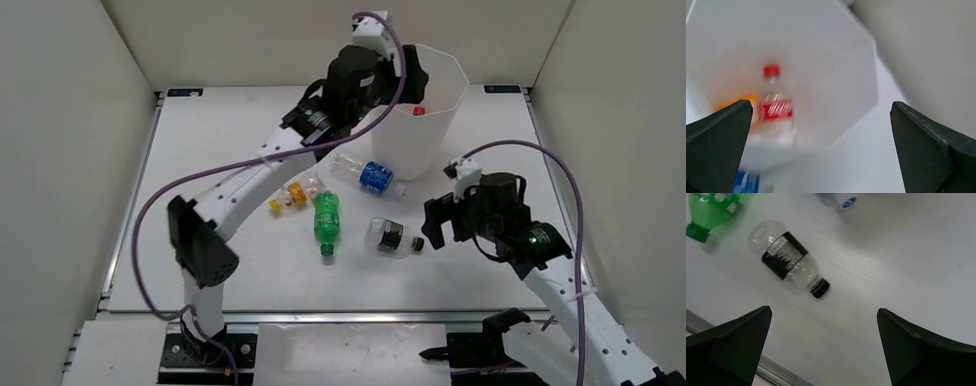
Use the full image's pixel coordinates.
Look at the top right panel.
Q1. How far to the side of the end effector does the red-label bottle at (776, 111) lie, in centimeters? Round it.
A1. 10 cm to the left

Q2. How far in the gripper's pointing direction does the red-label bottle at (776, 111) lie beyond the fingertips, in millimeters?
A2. 175 mm

